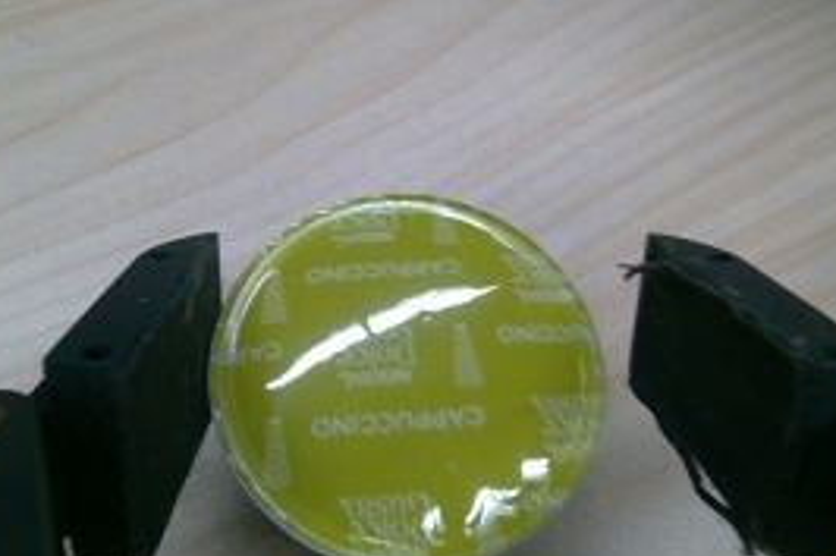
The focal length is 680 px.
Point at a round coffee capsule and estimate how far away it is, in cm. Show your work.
Pixel: (410, 381)
Endpoints: (270, 248), (543, 521)
Size in pixels = √((543 - 270)² + (521 - 248)²) = 386 px
Real size ≈ 4.3 cm
Distance = focal length · real size / size in pixels = 680 · 4.3 / 386 = 7.6 cm
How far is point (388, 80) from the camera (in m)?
0.160
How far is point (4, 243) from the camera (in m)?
0.138
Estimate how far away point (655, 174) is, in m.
0.151
